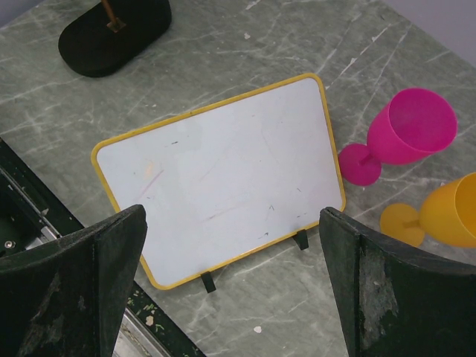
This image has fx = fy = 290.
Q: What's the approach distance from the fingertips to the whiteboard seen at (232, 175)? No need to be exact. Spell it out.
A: sixteen centimetres
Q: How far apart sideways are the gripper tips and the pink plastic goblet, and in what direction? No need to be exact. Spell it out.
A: twenty-three centimetres right
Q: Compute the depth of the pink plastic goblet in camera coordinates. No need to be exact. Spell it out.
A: thirty-eight centimetres
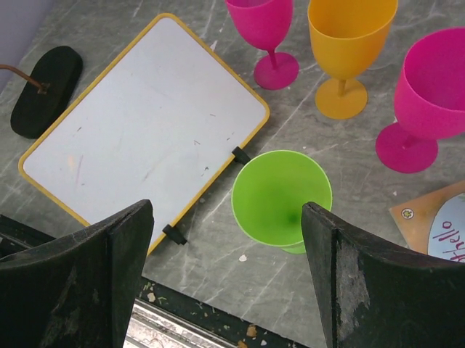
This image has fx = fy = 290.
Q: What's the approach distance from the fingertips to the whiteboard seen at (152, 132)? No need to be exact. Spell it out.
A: twenty-one centimetres
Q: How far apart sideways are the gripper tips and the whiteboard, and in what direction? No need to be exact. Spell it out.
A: twelve centimetres left
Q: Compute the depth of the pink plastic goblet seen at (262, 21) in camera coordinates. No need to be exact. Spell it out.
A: thirty-three centimetres
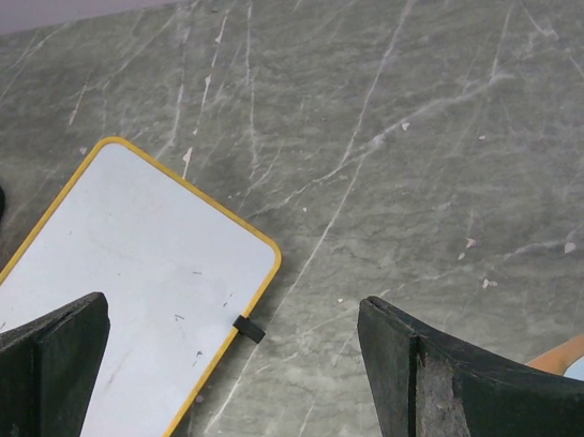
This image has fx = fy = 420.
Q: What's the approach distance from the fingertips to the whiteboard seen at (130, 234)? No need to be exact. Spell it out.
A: eighteen centimetres
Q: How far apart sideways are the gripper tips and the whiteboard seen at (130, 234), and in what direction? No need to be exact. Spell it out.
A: eleven centimetres left
